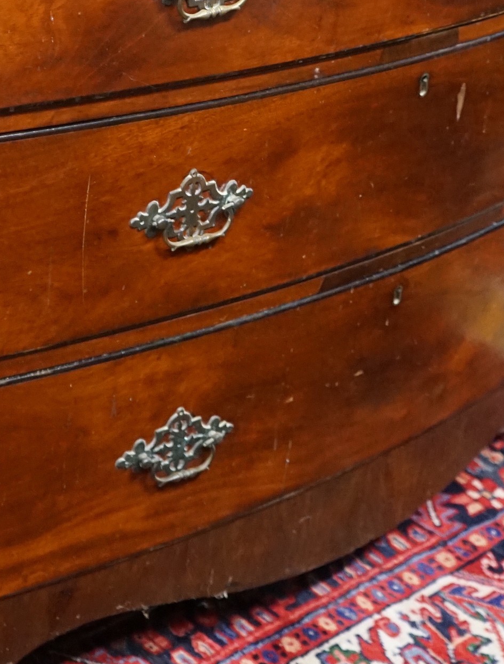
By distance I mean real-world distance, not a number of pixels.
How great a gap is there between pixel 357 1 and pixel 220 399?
1.46 feet

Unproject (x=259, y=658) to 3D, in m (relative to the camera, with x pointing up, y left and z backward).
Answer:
(-0.40, -0.01, -1.90)

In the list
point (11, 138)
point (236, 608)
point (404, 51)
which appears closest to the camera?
point (11, 138)

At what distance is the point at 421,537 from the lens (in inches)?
84.2

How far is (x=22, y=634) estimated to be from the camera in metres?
1.61

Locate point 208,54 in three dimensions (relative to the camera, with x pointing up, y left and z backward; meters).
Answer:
(0.26, 0.04, -1.37)

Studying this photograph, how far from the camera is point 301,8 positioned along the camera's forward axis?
1.41 metres

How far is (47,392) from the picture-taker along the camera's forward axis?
145 centimetres

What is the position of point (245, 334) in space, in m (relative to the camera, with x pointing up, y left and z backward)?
(0.00, 0.01, -1.57)

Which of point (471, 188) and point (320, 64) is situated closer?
point (320, 64)

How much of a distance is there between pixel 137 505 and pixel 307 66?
1.63 ft

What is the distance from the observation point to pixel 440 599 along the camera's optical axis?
203 centimetres

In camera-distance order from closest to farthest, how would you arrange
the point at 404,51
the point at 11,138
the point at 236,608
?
the point at 11,138 < the point at 404,51 < the point at 236,608

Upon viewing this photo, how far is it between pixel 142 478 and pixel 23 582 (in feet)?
0.52

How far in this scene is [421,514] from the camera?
2.18 m

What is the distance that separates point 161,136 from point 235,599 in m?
0.81

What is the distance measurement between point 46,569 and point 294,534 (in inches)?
14.2

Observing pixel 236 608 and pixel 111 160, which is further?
pixel 236 608

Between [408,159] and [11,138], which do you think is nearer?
[11,138]

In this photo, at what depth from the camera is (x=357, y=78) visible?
1514mm

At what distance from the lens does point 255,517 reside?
1742 mm

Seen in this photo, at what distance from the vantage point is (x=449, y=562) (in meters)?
2.10

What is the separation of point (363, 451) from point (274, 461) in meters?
0.15
